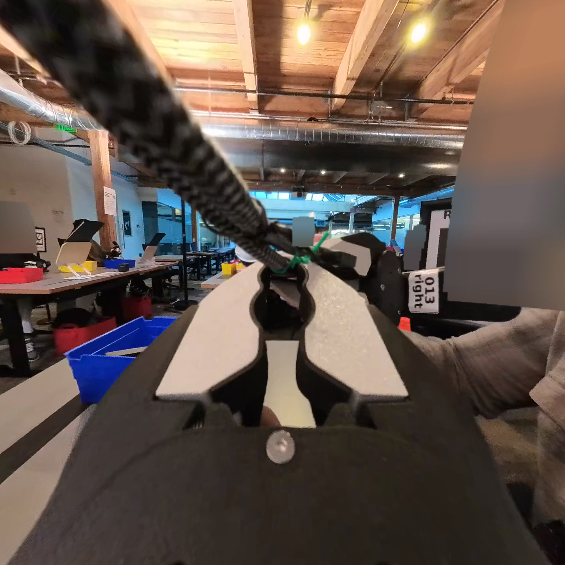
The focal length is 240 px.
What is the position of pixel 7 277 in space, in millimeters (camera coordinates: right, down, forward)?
(-2177, -41, 1878)

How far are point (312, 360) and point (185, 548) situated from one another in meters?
0.05

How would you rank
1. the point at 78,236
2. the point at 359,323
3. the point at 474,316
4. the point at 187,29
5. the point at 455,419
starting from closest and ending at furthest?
1. the point at 455,419
2. the point at 359,323
3. the point at 474,316
4. the point at 78,236
5. the point at 187,29

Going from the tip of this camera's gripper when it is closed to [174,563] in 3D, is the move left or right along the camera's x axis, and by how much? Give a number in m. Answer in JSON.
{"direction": "left", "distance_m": 0.017}

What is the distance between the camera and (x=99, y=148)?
3725 mm

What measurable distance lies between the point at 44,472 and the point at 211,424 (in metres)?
0.44

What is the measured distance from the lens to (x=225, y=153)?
4035mm

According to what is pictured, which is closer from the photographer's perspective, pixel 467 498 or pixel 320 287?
pixel 467 498

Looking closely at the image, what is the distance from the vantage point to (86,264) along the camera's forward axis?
2.54m

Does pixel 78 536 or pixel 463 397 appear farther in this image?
pixel 463 397

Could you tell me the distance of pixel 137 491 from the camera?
43 millimetres

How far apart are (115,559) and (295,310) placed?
117.74 inches

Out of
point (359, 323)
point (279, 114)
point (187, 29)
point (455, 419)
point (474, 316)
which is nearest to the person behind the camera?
point (455, 419)

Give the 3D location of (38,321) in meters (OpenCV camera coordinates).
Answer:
(-3.161, 0.504, 3.066)

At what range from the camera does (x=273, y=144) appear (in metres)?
4.03

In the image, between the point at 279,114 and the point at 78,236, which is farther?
the point at 279,114

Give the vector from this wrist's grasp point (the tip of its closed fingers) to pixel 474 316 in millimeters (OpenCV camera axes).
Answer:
(144, 36, 36)

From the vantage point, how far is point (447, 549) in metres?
0.04

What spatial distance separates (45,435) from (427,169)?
543.7 cm

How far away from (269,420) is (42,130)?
23.279ft

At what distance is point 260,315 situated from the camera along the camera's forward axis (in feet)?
0.34

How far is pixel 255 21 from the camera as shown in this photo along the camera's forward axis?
2.54m

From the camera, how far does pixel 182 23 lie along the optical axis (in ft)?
8.59

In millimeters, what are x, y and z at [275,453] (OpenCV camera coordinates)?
(-2, 36, 51)

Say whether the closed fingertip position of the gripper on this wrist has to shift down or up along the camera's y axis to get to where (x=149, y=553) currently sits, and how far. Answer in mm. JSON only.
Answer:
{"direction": "down", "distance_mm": 53}

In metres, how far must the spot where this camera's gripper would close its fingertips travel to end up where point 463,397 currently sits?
0.37

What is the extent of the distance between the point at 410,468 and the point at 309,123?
417.9cm
